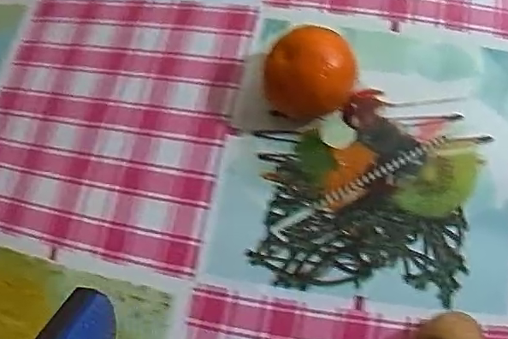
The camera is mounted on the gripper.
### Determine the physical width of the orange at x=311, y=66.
3.5cm.

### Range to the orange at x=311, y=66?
19.2cm.

